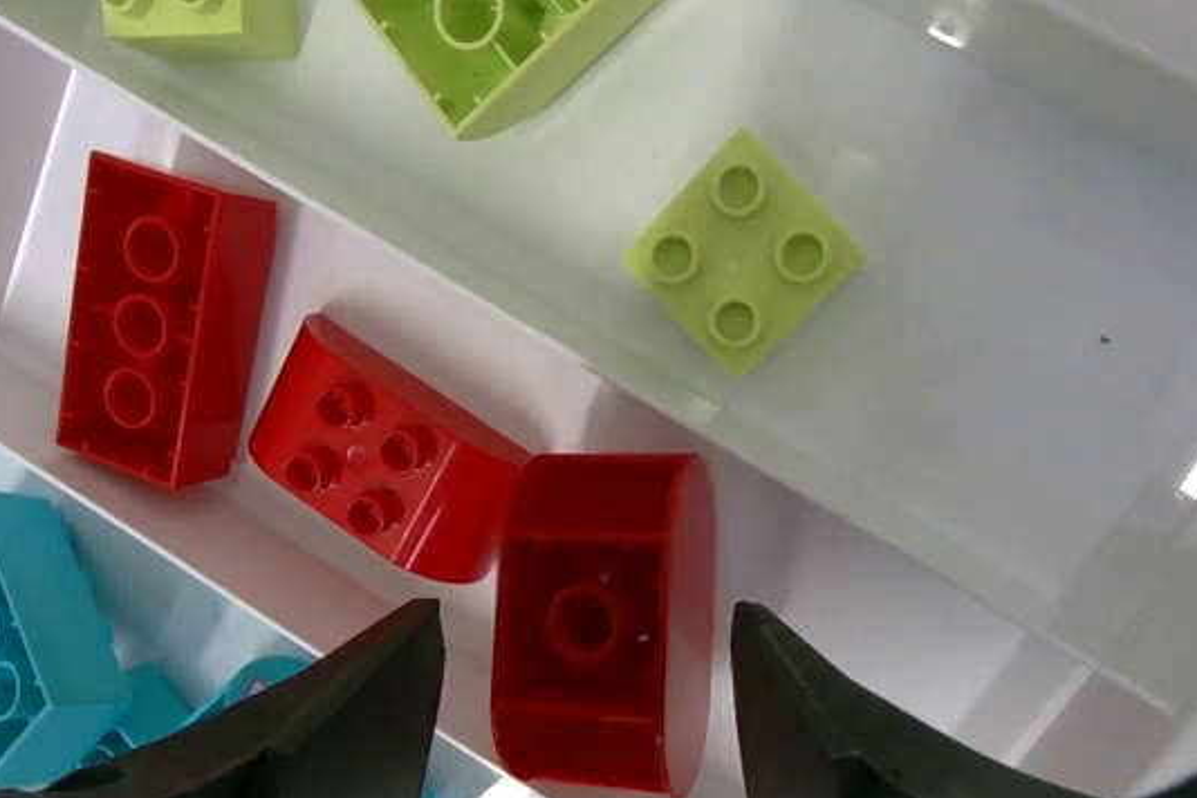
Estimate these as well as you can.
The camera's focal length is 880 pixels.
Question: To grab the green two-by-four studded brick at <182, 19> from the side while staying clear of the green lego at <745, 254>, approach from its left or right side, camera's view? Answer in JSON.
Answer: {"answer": "left"}

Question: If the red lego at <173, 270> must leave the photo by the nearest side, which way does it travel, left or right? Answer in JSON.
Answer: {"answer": "left"}

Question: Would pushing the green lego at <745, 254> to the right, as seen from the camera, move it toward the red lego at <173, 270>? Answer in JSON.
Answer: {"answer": "no"}

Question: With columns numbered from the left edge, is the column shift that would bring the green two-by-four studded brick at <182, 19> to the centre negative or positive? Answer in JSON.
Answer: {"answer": "positive"}

